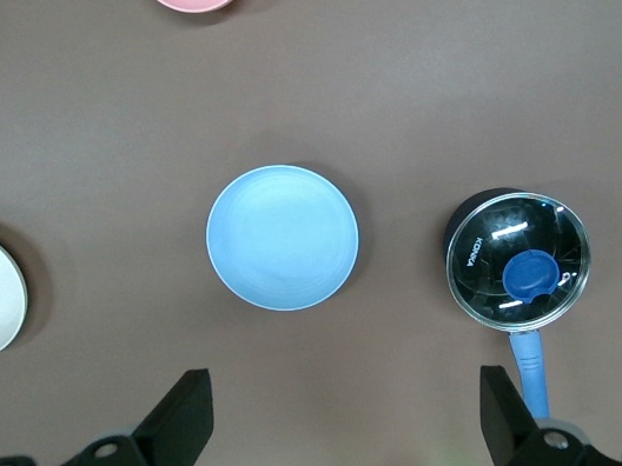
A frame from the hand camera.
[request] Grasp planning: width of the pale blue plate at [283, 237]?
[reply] 0.203 m
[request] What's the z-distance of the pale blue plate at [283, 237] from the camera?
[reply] 0.631 m
